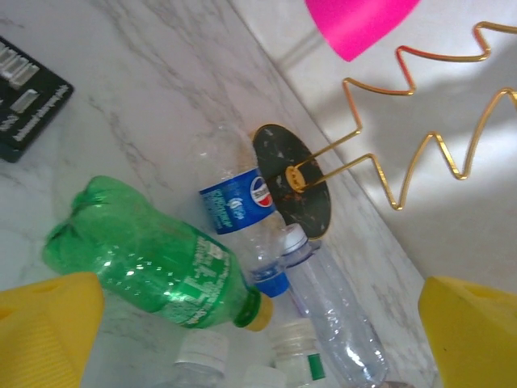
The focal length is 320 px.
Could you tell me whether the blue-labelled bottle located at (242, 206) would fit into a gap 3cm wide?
No
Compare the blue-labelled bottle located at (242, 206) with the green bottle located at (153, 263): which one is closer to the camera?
green bottle
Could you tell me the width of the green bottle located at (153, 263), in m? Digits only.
0.06
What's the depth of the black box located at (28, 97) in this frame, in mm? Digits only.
198
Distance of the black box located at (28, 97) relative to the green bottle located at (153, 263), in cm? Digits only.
13
